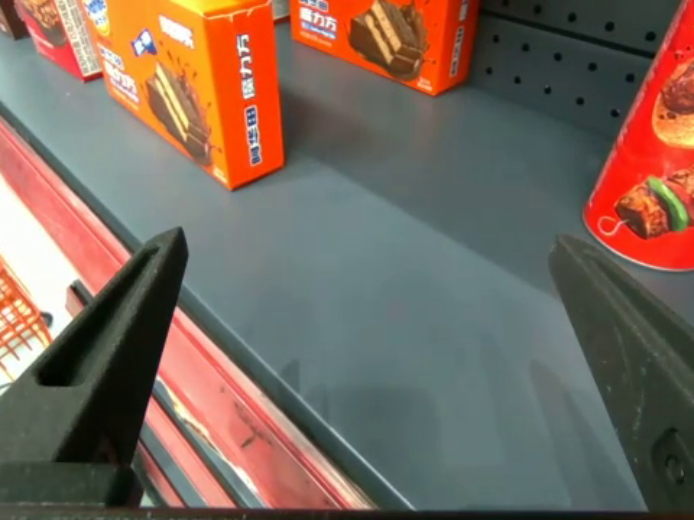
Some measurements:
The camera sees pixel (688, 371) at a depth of 0.08 m.
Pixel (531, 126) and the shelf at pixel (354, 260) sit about 0.18 m from each other.
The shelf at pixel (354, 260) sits 0.25 m from the camera.
